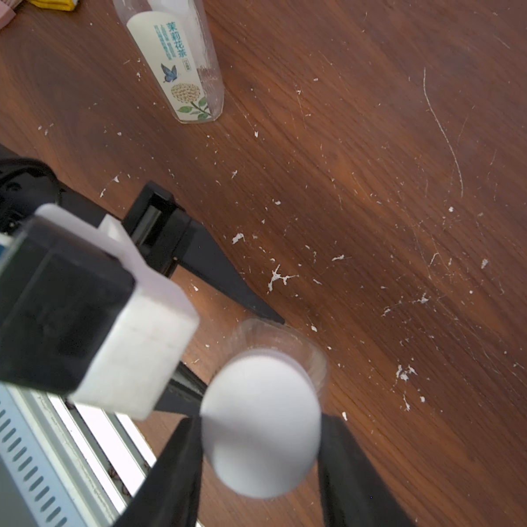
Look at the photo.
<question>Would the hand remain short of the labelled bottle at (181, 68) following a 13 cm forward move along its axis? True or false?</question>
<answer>True</answer>
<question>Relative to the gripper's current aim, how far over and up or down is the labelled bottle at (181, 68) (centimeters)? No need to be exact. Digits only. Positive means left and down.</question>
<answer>[6, -12]</answer>
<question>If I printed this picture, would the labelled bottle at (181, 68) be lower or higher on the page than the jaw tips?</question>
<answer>Higher</answer>
